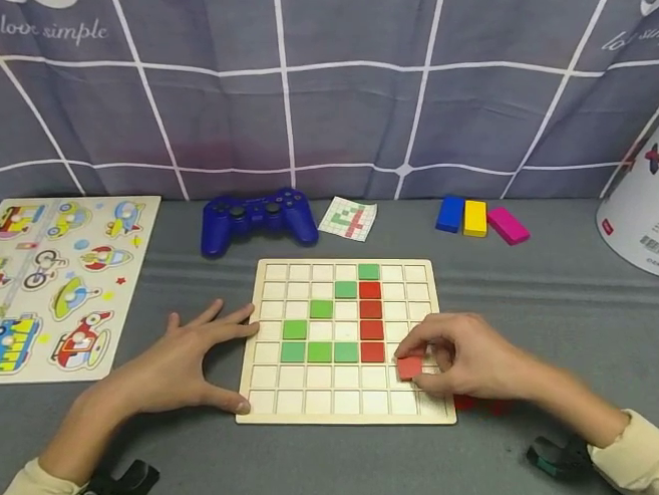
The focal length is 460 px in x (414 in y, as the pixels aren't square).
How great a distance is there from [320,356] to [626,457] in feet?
0.958

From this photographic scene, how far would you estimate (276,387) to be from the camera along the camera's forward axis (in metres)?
0.495

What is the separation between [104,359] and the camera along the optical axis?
1.689ft

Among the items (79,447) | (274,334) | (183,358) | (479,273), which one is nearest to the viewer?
(79,447)

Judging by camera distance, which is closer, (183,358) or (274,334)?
(183,358)

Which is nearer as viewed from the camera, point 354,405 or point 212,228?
point 354,405

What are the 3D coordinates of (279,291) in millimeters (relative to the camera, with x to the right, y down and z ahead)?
(-61, 60, 571)

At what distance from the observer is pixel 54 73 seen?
517 mm

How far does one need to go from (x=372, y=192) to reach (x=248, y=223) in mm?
191

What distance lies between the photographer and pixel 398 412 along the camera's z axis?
0.475 meters

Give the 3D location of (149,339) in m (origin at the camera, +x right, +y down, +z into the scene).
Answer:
(-0.203, 0.115, 0.530)

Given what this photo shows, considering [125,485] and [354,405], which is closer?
[125,485]

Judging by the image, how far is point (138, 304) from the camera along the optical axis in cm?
56.1

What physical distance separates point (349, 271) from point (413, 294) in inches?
3.37

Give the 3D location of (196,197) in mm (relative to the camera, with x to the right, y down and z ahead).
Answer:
(-194, -82, 682)

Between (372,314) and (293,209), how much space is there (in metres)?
0.184

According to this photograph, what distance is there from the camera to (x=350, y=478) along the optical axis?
0.442 metres

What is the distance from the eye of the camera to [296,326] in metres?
0.537

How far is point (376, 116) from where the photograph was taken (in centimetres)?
55.9

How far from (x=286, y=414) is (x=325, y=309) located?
0.136 metres

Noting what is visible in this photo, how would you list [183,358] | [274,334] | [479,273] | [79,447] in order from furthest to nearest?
1. [479,273]
2. [274,334]
3. [183,358]
4. [79,447]

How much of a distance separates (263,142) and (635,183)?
0.465 meters

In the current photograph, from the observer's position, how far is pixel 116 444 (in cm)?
45.7
